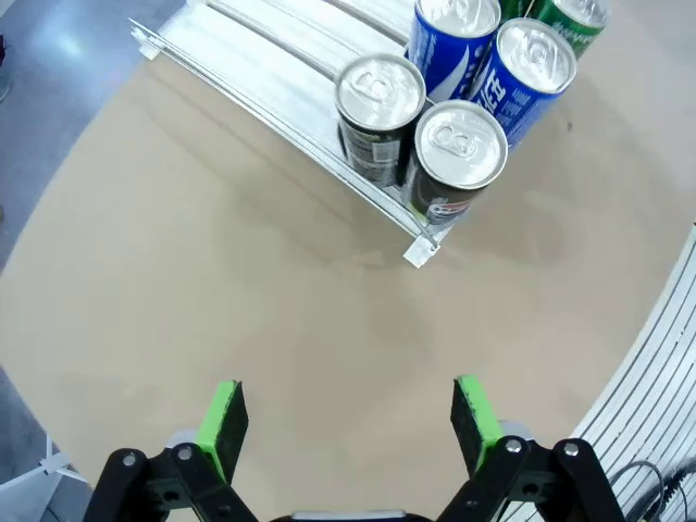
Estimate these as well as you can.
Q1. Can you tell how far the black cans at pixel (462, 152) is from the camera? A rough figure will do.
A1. 20 cm

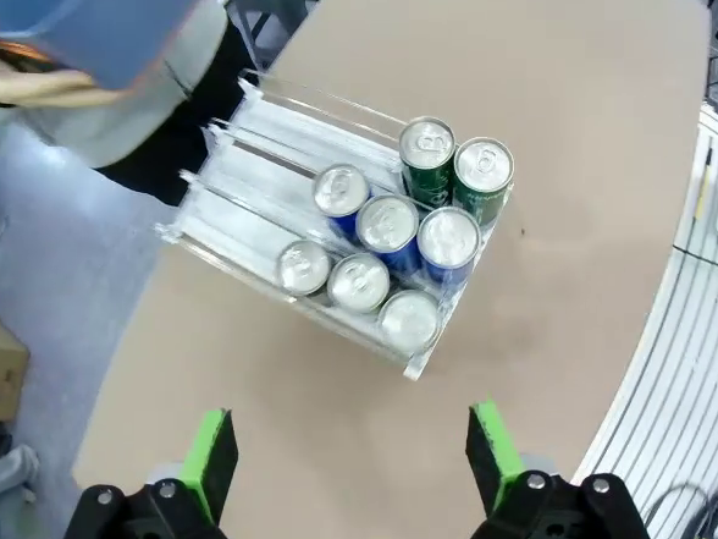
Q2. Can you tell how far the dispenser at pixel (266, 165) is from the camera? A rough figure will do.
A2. 55 cm

